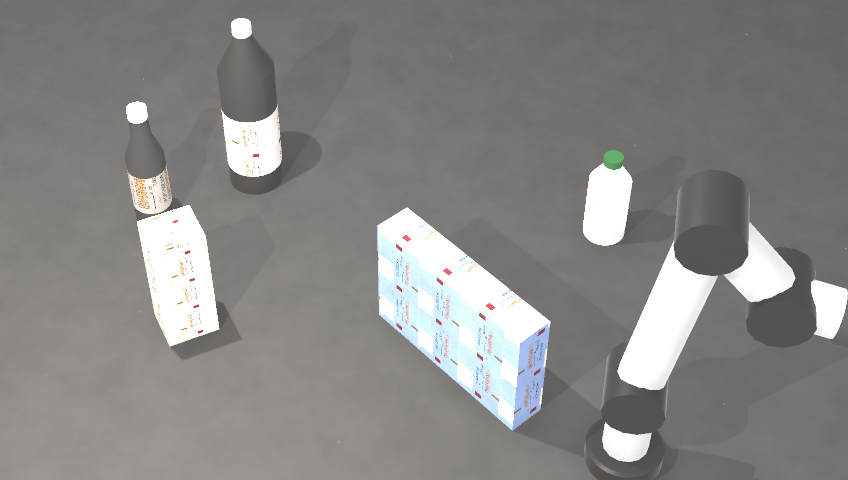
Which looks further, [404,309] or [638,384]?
[404,309]

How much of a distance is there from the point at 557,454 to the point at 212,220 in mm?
689

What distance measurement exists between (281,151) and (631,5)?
0.783 meters

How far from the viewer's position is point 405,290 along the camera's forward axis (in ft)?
6.627

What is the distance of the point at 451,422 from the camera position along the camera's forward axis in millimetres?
1989

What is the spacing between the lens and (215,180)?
7.634 feet

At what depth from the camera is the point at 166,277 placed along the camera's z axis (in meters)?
1.980

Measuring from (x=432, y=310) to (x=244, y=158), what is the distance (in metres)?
0.457

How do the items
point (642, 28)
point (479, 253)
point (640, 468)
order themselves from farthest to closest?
point (642, 28), point (479, 253), point (640, 468)

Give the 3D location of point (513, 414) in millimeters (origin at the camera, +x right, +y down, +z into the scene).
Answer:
(123, 241, 1953)

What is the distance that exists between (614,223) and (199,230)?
2.133 feet

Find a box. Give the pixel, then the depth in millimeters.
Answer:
[179,274], 1988 millimeters

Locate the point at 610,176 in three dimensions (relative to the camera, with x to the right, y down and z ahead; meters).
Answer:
(0.282, -0.096, 2.146)

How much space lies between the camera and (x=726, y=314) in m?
2.134

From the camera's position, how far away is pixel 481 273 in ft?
6.321

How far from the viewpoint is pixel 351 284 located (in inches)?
85.40

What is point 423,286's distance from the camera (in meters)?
1.972

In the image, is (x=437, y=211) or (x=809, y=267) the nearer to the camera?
(x=809, y=267)
